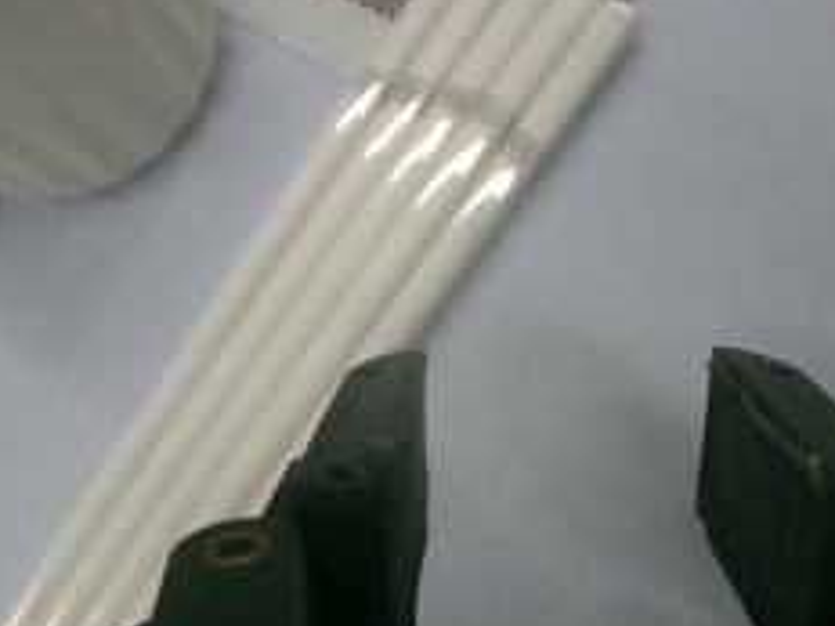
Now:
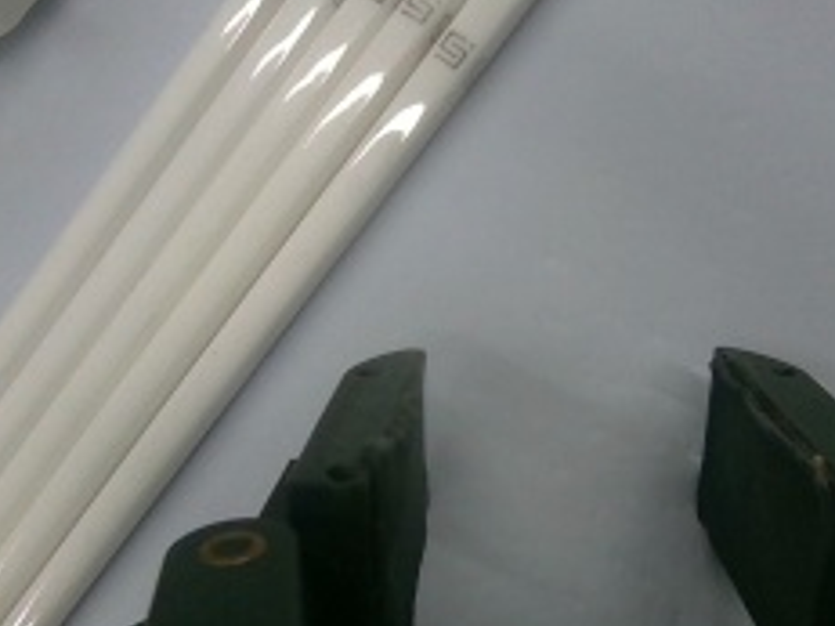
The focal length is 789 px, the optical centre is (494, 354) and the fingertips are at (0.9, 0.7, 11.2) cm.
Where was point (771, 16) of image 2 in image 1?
[808, 86]
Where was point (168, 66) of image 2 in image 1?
[285, 171]
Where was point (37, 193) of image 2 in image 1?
[181, 281]
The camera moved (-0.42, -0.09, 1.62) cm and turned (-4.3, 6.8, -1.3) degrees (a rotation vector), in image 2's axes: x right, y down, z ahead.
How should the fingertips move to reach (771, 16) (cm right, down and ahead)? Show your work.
Same point in image 1: (808, 86)
Lens distortion: small
With the camera's turn undone = (808, 86) rotated by (4.3, -6.8, 1.3) degrees = (717, 36)
Shift in x = 717 - 771 = -54 px
Pixels from centre = 717 - 494 = 223 px
Depth = (focal length * move right - pixels from centre * move ahead) / shift = (789 * (-0.42) - 223 * 1.62) / (-54) = (-331.38 - 361.26) / (-54) = -692.64 / (-54) = 12.8 cm
Right of the camera = (x - centre x) * depth / focal length = (771 - 494) * 12.8 / 789 = 4.5 cm
Down from the camera = (y - centre y) * depth / focal length = (16 - 354) * 12.8 / 789 = -5.5 cm
Offset = (right, down, depth) - fingertips = (4.5, -5.5, 12.8) - (0.9, 0.7, 11.2) = (3.6, -6.2, 1.6) cm
Would closing now pinch that exact spot? no
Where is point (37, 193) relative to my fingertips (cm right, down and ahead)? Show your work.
Same point in image 1: (181, 281)
Lens distortion: small, but the shift is too small to rely on once the turn is undone
Depth by eye: about 12.0 cm
Right of the camera = (x - centre x) * depth / focal length = (37 - 494) * 12.0 / 789 = -7.0 cm
Down from the camera = (y - centre y) * depth / focal length = (193 - 354) * 12.0 / 789 = -2.4 cm
Offset = (right, down, depth) - fingertips = (-7.0, -2.4, 12.0) - (0.9, 0.7, 11.2) = (-7.9, -3.1, 0.8) cm
Would closing now pinch that exact spot? no
